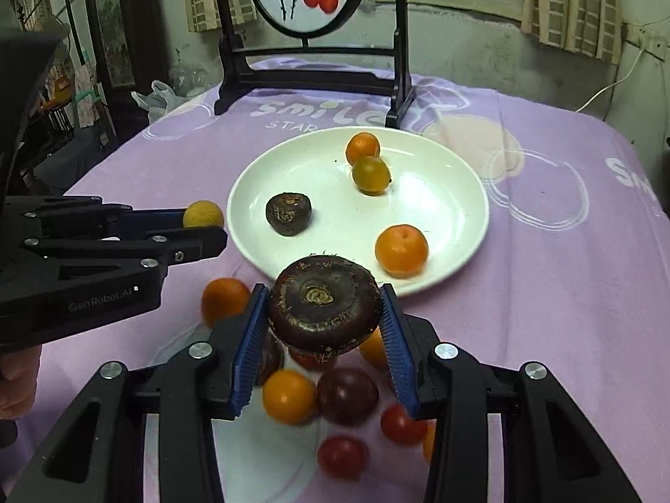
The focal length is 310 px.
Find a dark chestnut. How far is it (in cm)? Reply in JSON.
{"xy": [325, 310], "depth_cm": 10.2}
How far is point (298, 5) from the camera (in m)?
0.433
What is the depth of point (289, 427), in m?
0.172
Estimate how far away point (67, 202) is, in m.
0.130
